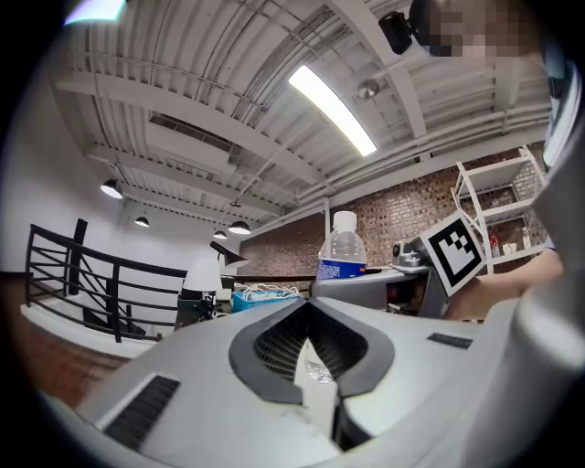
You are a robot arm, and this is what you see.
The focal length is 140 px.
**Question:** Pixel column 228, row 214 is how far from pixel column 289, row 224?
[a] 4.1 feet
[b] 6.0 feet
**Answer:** b

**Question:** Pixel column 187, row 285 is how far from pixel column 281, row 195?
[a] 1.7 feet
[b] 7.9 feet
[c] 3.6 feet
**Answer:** b

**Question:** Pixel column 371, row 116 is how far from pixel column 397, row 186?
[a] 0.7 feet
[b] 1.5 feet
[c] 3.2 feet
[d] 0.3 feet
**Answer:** c

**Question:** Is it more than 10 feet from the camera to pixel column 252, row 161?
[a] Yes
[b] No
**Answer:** b

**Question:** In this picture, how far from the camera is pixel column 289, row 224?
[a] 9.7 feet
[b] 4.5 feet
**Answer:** a

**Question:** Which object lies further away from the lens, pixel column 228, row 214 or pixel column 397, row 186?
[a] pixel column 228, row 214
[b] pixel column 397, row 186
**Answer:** a

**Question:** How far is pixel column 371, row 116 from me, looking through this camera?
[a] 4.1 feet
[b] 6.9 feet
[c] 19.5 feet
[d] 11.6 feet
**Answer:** a

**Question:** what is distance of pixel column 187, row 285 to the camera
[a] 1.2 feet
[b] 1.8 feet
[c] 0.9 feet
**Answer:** b

